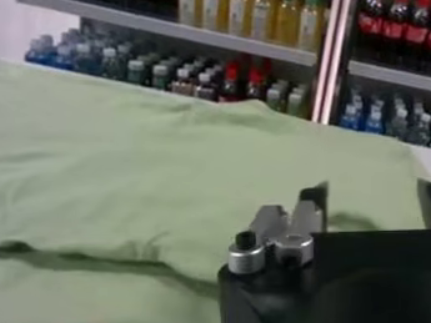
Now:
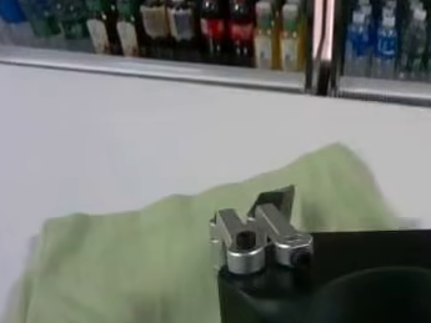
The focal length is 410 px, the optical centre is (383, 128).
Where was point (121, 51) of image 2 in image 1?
hidden
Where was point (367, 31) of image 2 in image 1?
[357, 121]
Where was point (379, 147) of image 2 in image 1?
[359, 153]
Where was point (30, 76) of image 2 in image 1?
[153, 94]
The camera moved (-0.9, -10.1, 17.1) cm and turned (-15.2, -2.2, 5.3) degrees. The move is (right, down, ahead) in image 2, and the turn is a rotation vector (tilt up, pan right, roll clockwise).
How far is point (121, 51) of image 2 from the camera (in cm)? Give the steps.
Same point in image 1: hidden, so can't triangulate
Estimated depth ~ 113.3 cm
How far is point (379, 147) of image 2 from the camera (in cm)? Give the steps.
Same point in image 1: (359, 153)
Lens distortion: small
With the camera's turn undone = (359, 153) rotated by (15.2, 2.2, -5.3) degrees = (372, 45)
Shift in y = 45 - 147 = -102 px
Pixels from centre = 45 - 128 = -83 px
Depth = (focal length * move down - pixels from centre * move ahead) / shift = (410 * (-10.1) - (-83) * 17.1) / (-102) = (-4141 - (-1419.3)) / (-102) = -2721.7 / (-102) = 26.7 cm
